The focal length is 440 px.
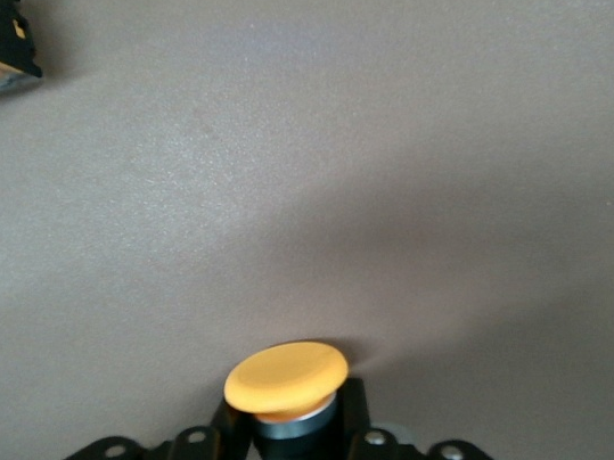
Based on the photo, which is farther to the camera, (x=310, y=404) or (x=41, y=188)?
(x=41, y=188)

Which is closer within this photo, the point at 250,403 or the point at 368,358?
the point at 250,403

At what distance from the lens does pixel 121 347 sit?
16.3 cm

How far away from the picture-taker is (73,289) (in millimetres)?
163

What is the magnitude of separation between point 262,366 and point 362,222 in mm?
59

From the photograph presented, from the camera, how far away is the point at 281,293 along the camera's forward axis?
156mm

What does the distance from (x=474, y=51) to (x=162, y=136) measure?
10.9cm

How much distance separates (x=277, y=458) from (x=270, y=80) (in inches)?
4.77

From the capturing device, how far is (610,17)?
14.1 centimetres

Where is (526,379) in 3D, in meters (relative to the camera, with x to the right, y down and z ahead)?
(0.078, 0.053, 0.151)

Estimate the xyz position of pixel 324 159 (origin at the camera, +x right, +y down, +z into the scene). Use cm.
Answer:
(0.6, -2.4, 15.2)

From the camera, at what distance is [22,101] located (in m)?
0.159

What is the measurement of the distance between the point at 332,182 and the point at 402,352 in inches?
2.56

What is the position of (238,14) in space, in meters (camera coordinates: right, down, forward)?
(-0.023, -0.072, 0.151)

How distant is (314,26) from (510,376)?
0.456 ft

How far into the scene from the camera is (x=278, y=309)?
157mm

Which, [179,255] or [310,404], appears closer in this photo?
[310,404]

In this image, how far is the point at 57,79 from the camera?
157 millimetres

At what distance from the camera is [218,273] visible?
0.158 m

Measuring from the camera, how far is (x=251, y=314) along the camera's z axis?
0.517 feet

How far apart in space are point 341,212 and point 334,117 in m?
0.032
